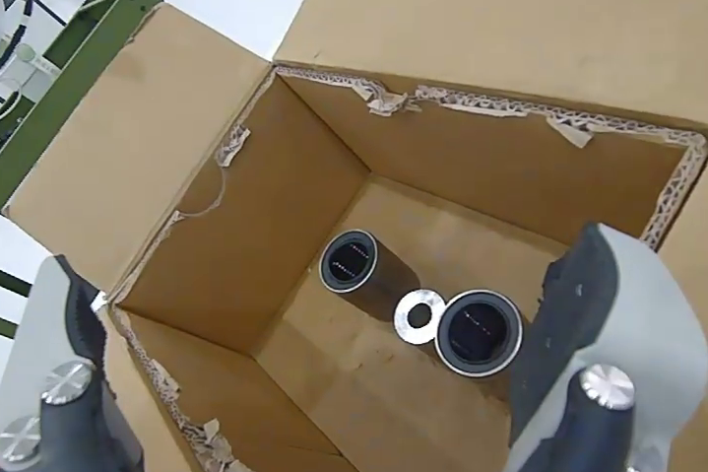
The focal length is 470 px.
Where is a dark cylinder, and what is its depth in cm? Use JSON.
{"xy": [477, 334], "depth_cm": 27.2}
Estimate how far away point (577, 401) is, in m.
0.07
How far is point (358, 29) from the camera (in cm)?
30.9
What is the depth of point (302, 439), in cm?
32.5
